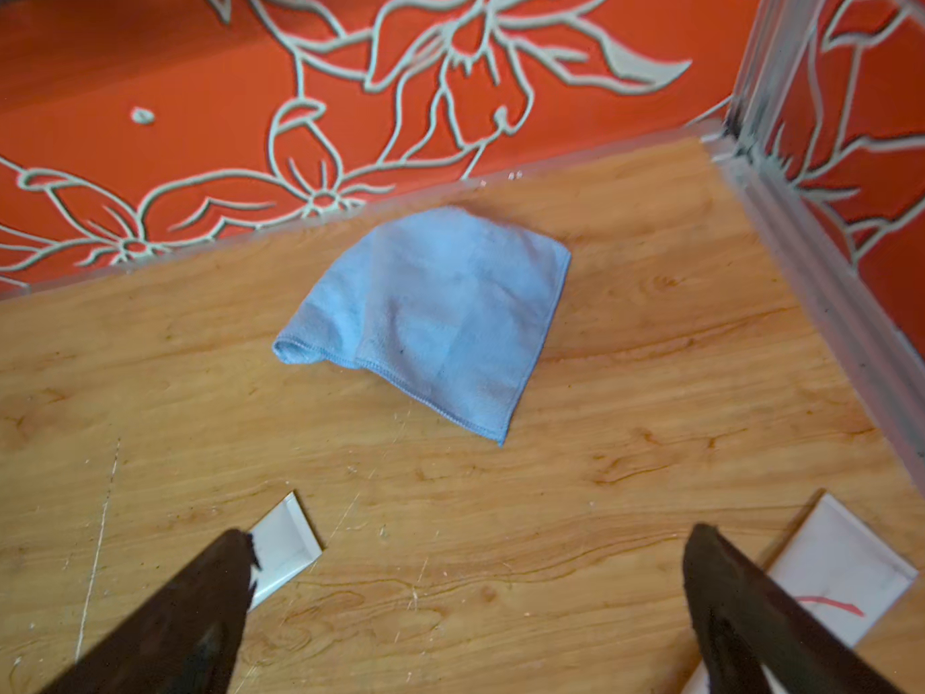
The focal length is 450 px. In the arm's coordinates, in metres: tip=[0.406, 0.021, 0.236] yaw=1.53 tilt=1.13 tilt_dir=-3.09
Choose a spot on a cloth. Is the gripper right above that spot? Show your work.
Cloth: pixel (439, 312)
Where the gripper would land: (539, 628)
Offset right in the picture ~ -0.062 m
Offset up in the picture ~ 0.196 m
Picture right, in the arm's axes = (cos(yaw), sin(yaw)) = (cos(1.53), sin(1.53)) = (0.041, 0.999)
Picture up, in the arm's axes = (-sin(yaw), cos(yaw)) = (-0.999, 0.041)
Move = offset right * picture right + offset up * picture up = -0.062 * (0.041, 0.999) + 0.196 * (-0.999, 0.041) = (-0.198, -0.054) m
New position = tip + move = (0.406, 0.021) + (-0.198, -0.054) = (0.208, -0.033) m
Distance to move = sqrt((-0.198)**2 + (-0.054)**2) = 0.205 m
Lined up (within 0.02 m)? 0.205 >= 0.02, so no
